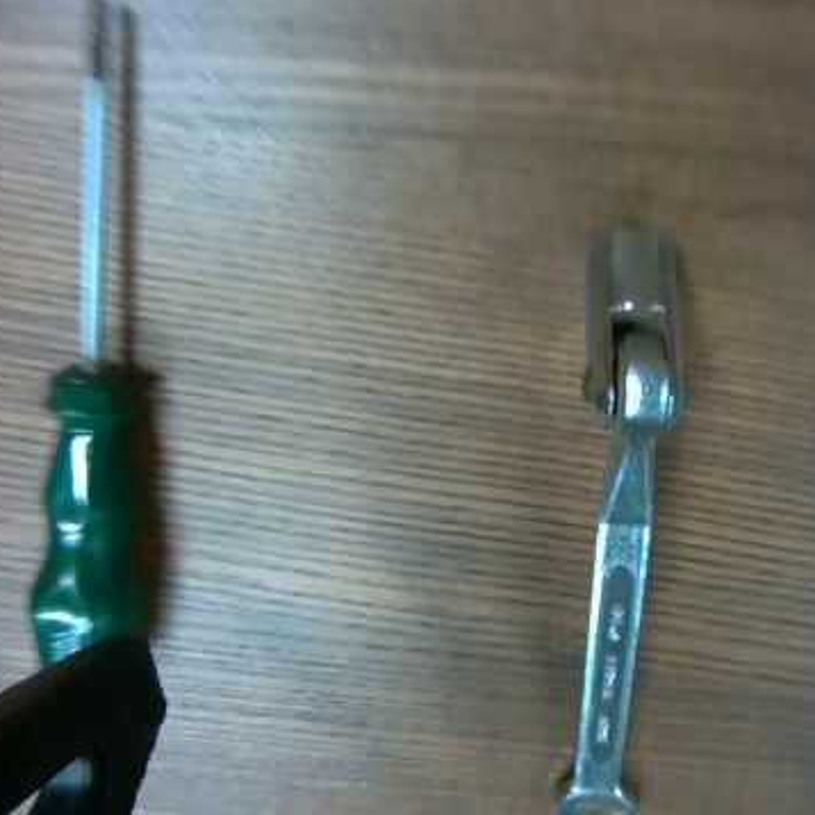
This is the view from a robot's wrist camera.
> If someone viewed this photo upside down, would the wrench at (636, 363) look higher than the green-handled screwdriver at (89, 583) to them?
no
> Which piece, right or left, would the green-handled screwdriver at (89, 583) land in if the picture were sliced top to bottom at a point between the green-handled screwdriver at (89, 583) and the wrench at (636, 363)?
left
> Splitting the image with a vertical line between the green-handled screwdriver at (89, 583) and the wrench at (636, 363), is the green-handled screwdriver at (89, 583) in the right or left part?
left
